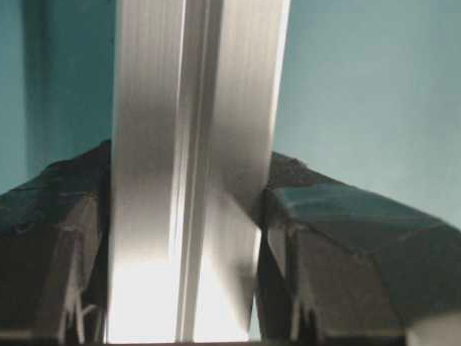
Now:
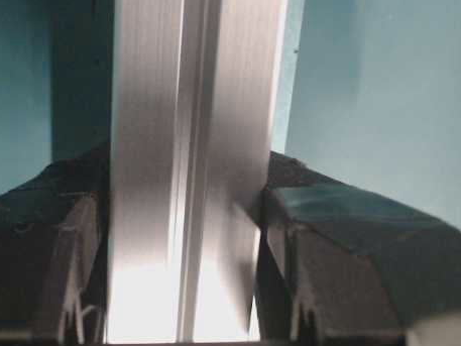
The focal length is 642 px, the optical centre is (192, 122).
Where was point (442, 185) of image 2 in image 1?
[417, 154]
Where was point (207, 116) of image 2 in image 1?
moved
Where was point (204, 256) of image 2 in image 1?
moved
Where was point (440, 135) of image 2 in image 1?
[414, 111]
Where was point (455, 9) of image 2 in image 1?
[426, 5]
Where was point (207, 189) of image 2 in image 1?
moved
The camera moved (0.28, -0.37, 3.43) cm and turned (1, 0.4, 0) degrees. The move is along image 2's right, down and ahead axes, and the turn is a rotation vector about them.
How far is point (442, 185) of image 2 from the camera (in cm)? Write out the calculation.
Match in image 1: (417, 154)
Lens distortion: small
Without the rotation = (417, 154) rotated by (-1, -0.4, 0) degrees = (412, 165)
Disparity in x = 412 - 442 = -30 px
Pixels from centre = 412 - 192 = 220 px
Depth = (focal length * move right - pixels from centre * move ahead) / disparity = (642 * 0.28 - 220 * 3.43) / (-30) = (179.76 - 754.6) / (-30) = -574.84 / (-30) = 19.2 cm
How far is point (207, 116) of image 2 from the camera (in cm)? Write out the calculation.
Match in image 1: it moved, so can't triangulate
Depth by eye: about 11.5 cm
